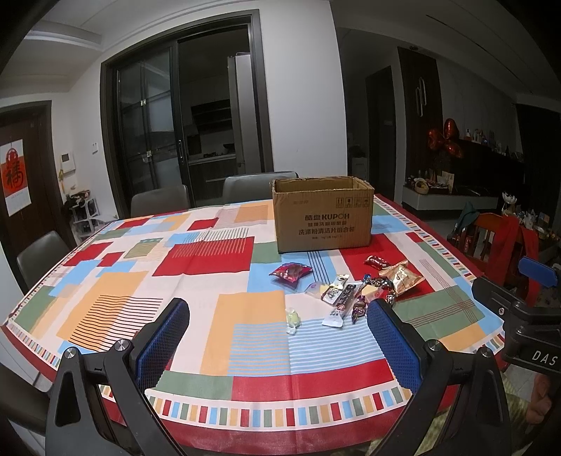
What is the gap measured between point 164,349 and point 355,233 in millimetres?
485

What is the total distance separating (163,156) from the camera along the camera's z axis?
1625mm

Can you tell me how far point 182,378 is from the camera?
234mm

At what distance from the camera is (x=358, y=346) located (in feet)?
0.88

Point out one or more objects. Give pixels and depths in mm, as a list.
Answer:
- red packet (290, 272): 419 mm
- long white bar (342, 301): 339 mm
- open cardboard box (323, 214): 473 mm
- gold packet (401, 276): 348 mm
- pale green candy (292, 319): 325 mm
- patchwork cloth (196, 255): 551 mm

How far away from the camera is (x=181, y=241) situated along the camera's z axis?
639 millimetres

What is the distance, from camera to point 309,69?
1.25 meters

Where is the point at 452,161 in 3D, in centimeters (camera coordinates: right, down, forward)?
(235.9, -103.6, 206.5)

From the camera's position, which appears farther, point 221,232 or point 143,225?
point 143,225

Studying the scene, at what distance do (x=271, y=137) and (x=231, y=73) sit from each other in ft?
2.54

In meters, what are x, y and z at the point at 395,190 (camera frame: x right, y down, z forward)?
(1.692, -0.688, 2.722)

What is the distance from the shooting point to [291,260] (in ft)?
1.63

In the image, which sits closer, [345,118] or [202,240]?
[202,240]

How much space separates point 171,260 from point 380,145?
138.63 inches

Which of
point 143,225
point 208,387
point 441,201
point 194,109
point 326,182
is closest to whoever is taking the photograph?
point 208,387

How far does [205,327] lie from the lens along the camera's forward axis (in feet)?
1.07

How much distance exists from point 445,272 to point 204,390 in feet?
1.71

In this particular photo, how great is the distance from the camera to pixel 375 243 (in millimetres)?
525
